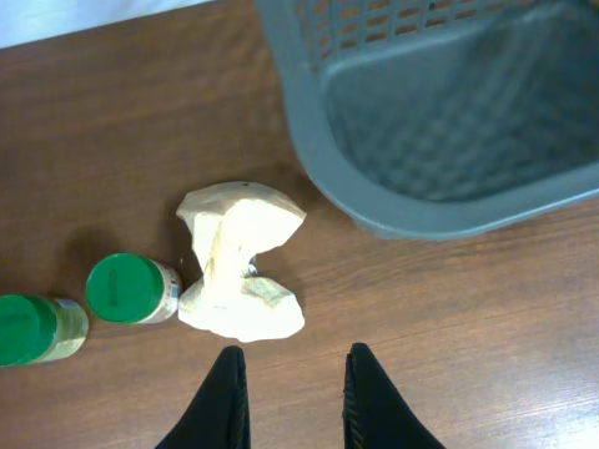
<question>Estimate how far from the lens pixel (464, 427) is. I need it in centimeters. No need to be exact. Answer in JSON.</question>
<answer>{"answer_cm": 41}</answer>
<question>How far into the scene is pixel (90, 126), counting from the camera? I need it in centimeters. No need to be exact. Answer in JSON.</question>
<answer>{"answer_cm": 53}</answer>
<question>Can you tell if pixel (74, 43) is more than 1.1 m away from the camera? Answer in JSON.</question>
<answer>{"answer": false}</answer>
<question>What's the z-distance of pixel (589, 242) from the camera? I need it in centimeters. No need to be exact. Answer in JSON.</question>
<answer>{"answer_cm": 44}</answer>
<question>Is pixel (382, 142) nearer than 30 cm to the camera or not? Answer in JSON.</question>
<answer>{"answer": false}</answer>
